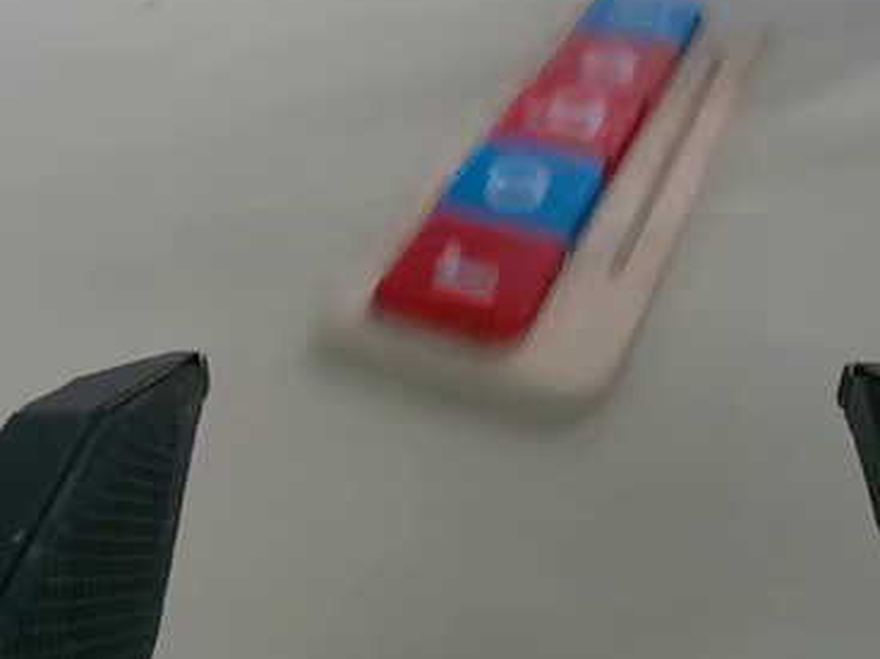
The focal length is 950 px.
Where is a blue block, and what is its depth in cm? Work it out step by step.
Pixel: (538, 190)
Endpoints: (458, 170), (592, 205)
Apparent size = √((592 - 458)² + (205 - 170)²) = 138 px
Actual size ≈ 3.2 cm
Depth = focal length · actual size / apparent size = 950 · 3.2 / 138 = 22.0 cm
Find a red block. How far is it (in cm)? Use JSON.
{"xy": [468, 279], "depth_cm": 19.3}
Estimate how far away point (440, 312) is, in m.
0.19
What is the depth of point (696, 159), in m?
0.23
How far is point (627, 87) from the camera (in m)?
0.24
